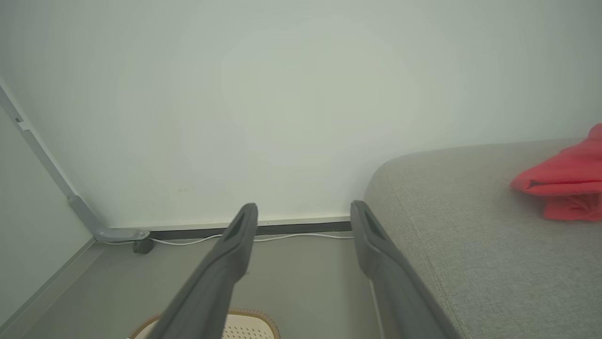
Pixel (x=369, y=135) lies at roughly 63.1cm from the camera.
The camera sees pixel (x=446, y=302) at a depth of 22.8cm.
From where the picture was taken, pixel (x=91, y=277) is about 76.7cm away.
Looking through the camera, pixel (x=132, y=161) is about 72.2cm away.
The picture puts pixel (x=207, y=13) at a depth of 50.6cm.
The depth of pixel (x=322, y=71) is 55.4cm.
Measured from the camera, pixel (x=284, y=21) is 50.6cm away.
